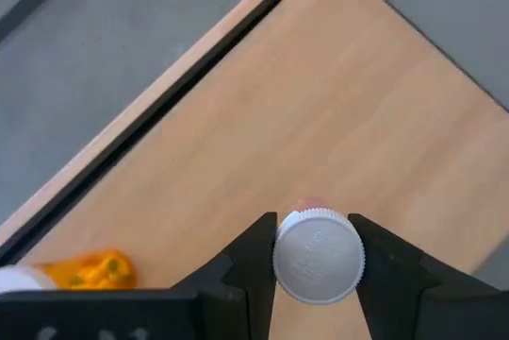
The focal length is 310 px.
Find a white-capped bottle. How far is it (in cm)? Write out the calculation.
Position in the image: (317, 257)
Edge pixels: (280, 225), (355, 286)
Size in pixels = √((355 - 280)² + (286 - 225)²) = 97 px
Real size ≈ 2.8 cm
Distance = focal length · real size / size in pixels = 310 · 2.8 / 97 = 8.9 cm
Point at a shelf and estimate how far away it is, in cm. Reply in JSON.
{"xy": [358, 142], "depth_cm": 18.4}
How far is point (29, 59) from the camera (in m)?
1.16
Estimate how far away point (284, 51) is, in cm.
19.0
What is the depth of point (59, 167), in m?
1.12
